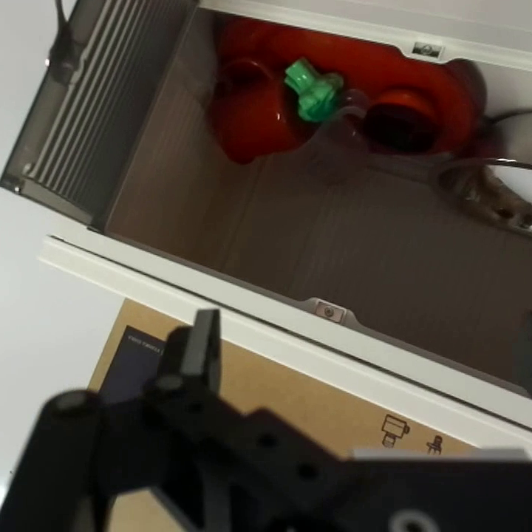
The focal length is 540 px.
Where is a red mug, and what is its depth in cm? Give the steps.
Pixel: (258, 126)
Edges: (225, 65), (276, 152)
Span in pixels = sqrt((276 - 225)^2 + (152 - 65)^2) = 101 px
True span ≈ 10.0 cm
Distance = focal length * true span / span in pixels = 540 * 10.0 / 101 = 53.5 cm
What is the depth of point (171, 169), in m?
0.515
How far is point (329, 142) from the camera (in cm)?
57.4
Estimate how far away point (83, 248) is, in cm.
41.6
